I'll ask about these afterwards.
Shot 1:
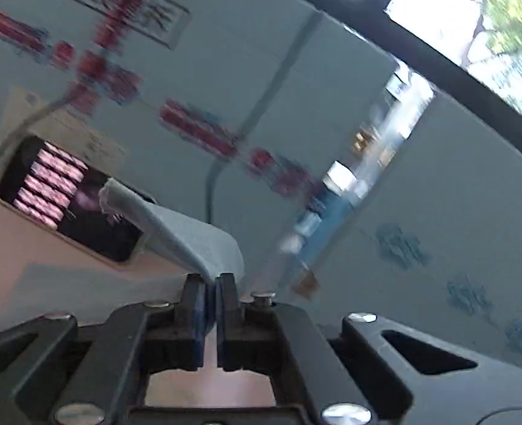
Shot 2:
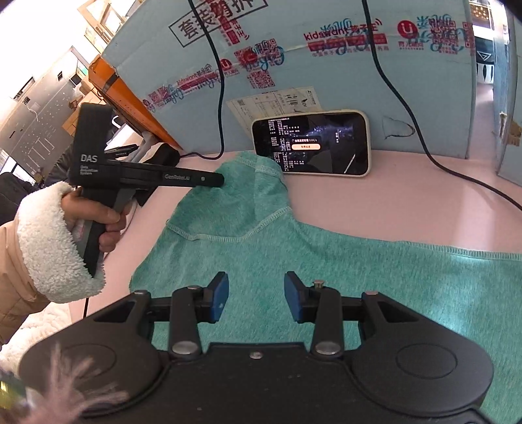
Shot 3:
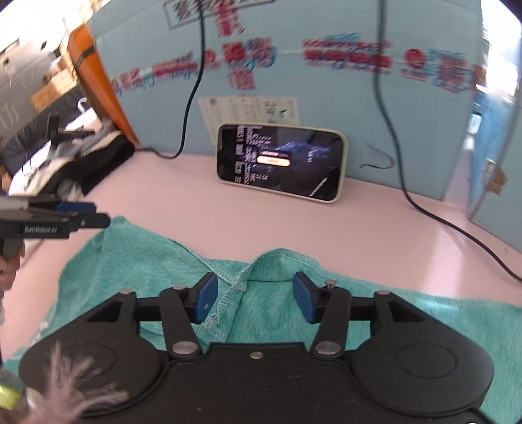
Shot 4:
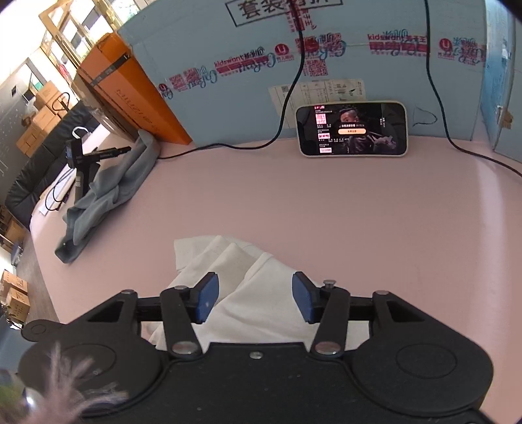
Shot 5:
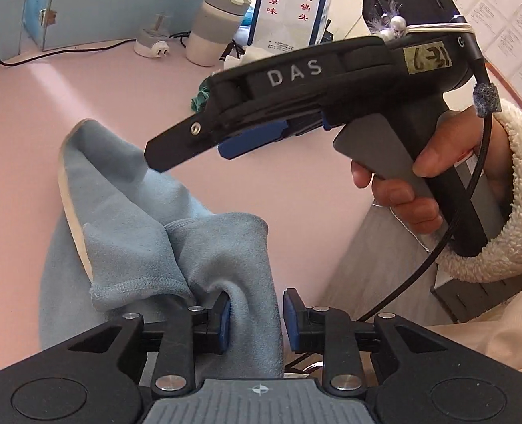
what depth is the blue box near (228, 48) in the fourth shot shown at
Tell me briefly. The blue box near (228, 48) in the fourth shot shown sits about 25.2 cm away.
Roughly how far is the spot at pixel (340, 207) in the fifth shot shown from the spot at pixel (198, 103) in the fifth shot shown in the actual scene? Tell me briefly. Around 25.5 cm, point to point.
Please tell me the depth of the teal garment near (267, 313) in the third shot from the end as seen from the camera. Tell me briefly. About 17.5 cm.
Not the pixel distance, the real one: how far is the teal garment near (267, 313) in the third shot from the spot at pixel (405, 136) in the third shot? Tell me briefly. It's about 19.6 cm.
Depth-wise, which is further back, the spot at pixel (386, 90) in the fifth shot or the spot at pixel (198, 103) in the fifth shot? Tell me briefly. The spot at pixel (198, 103) in the fifth shot is more distant.
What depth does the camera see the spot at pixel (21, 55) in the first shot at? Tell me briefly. 34.8 cm, roughly.
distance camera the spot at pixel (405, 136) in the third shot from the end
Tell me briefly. About 18.2 cm.
